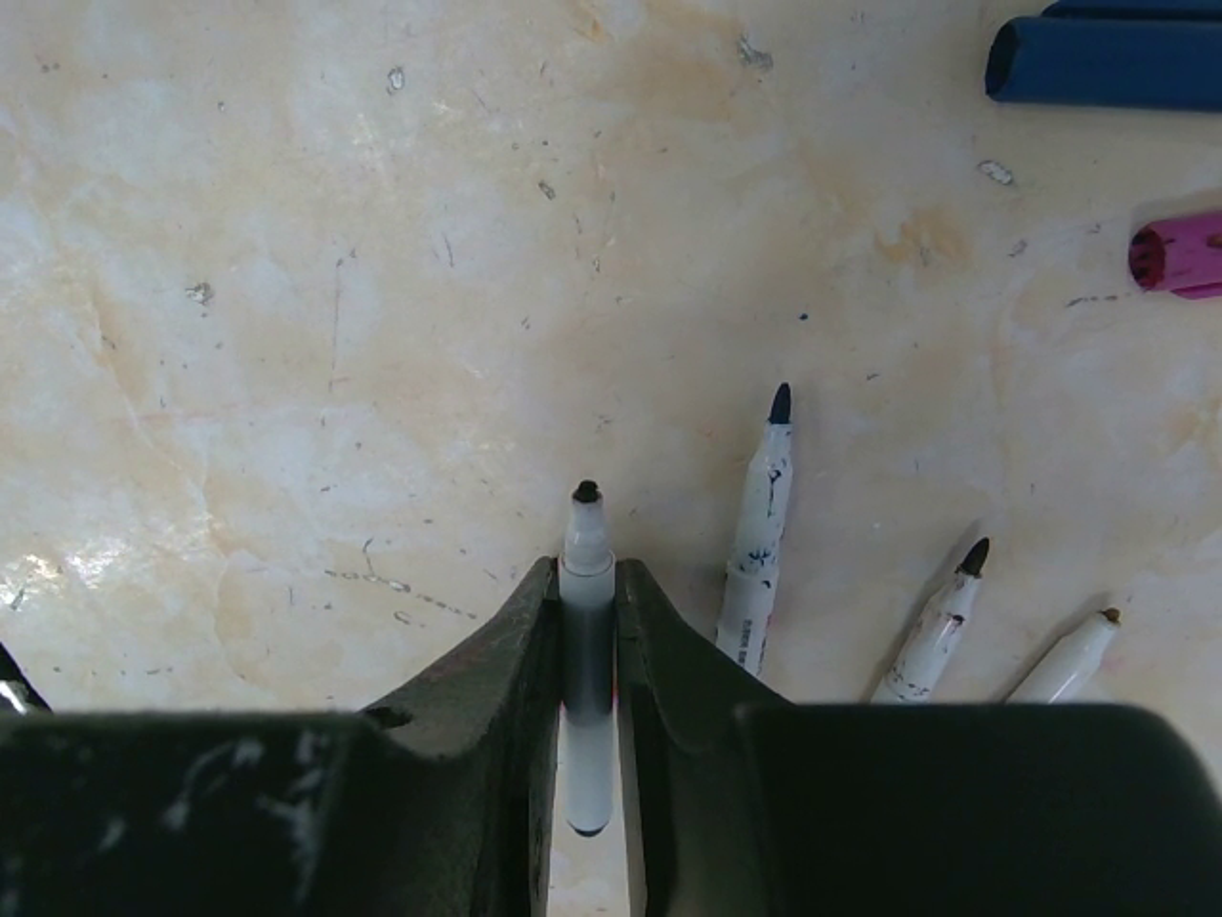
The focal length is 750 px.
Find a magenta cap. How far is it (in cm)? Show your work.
Pixel: (1173, 253)
Edge pixels: (1175, 218), (1175, 293)
Apparent size = 293 - 218 = 75 px
Real size: about 1.1 cm
Distance from the camera = focal length * real size / apparent size = 750 * 1.1 / 75 = 11.0 cm
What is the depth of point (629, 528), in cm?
14.7
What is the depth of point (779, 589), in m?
0.151
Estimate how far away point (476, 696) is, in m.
0.080
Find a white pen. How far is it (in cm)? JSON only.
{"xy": [753, 568], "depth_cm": 13.9}
